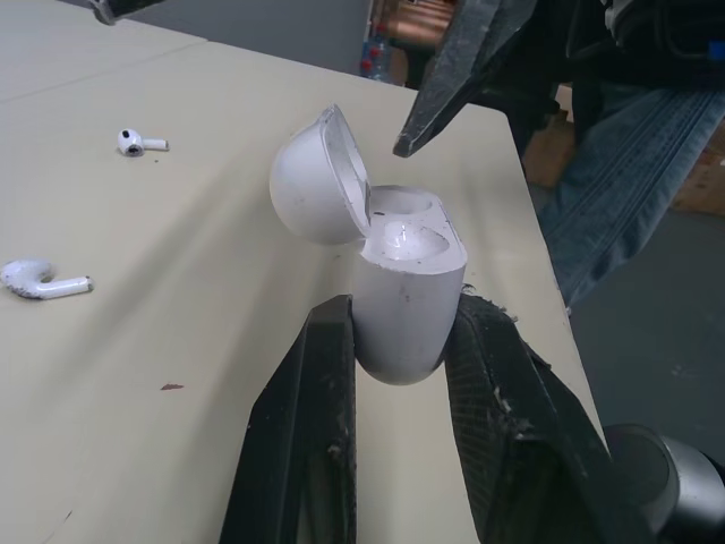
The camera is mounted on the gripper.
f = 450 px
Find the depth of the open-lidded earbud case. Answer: about 7.5 cm
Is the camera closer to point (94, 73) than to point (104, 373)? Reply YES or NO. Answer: NO
